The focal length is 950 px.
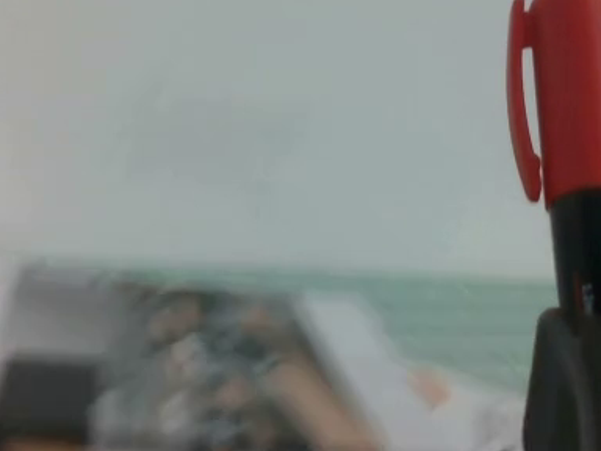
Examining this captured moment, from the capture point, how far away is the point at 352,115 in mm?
732

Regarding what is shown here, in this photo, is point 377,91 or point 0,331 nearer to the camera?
point 0,331

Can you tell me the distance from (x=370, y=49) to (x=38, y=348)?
1.132 feet

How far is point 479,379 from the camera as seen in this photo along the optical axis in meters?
0.643

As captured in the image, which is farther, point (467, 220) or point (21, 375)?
point (467, 220)

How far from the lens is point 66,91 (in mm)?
638

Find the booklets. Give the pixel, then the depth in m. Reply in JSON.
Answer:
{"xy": [94, 382], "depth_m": 0.486}

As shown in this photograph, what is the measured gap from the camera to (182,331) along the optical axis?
0.567 meters

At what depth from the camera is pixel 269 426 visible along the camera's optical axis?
48.6 centimetres

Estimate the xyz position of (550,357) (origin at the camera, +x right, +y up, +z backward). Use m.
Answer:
(0.028, -0.015, -0.109)

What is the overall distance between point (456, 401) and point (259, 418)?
0.513ft

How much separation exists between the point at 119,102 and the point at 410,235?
283 millimetres

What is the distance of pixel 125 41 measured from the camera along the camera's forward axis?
638 millimetres

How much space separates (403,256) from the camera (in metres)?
0.812

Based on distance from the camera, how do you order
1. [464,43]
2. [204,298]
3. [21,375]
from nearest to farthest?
[21,375]
[204,298]
[464,43]

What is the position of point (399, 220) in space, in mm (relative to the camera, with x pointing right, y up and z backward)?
(83, 5, -795)

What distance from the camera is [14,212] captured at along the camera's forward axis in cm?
65.9

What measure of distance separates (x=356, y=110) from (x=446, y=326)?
0.586 feet

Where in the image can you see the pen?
(578,169)
